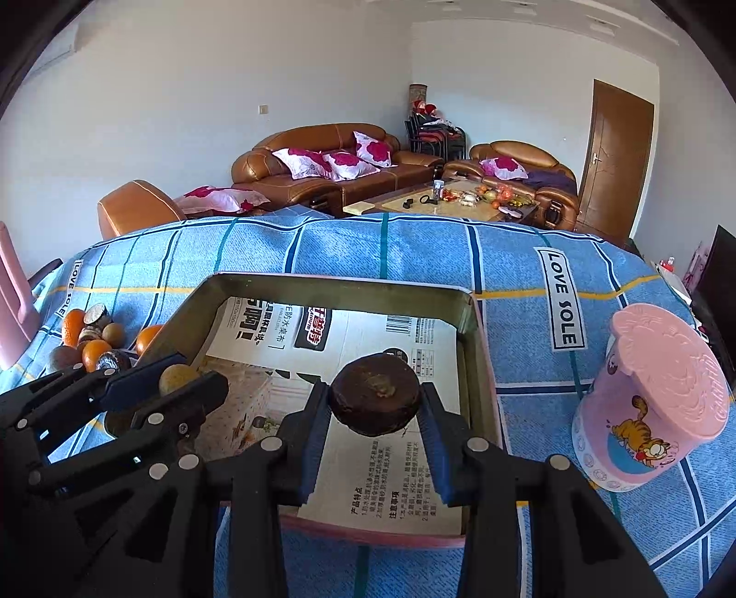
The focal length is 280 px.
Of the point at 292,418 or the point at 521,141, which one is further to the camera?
the point at 521,141

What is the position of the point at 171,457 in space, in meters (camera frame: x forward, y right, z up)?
(0.073, -0.071, -0.050)

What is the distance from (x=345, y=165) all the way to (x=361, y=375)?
2403 mm

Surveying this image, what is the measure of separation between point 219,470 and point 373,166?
8.853 ft

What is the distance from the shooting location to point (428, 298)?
0.194 m

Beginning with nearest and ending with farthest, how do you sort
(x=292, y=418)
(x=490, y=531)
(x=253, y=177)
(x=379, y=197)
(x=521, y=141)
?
(x=490, y=531) → (x=292, y=418) → (x=379, y=197) → (x=253, y=177) → (x=521, y=141)

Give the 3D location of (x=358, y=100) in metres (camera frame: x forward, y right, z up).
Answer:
(2.654, -0.151, 2.594)

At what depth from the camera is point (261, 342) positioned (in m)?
0.204

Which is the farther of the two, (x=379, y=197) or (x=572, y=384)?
(x=379, y=197)

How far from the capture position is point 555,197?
2.206 meters

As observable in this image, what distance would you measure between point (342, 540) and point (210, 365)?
154 mm

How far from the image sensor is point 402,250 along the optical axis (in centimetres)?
22.8

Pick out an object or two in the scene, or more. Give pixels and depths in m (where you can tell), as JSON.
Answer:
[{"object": "dark brown round fruit", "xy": [375, 400], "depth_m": 0.104}, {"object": "cartoon cat", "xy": [638, 440]}]

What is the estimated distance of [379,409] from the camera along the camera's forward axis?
102mm

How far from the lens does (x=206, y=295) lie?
0.660 feet

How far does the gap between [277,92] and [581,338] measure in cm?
295.0

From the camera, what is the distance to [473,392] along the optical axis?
6.45 inches

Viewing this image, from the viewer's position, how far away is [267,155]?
1.943 m
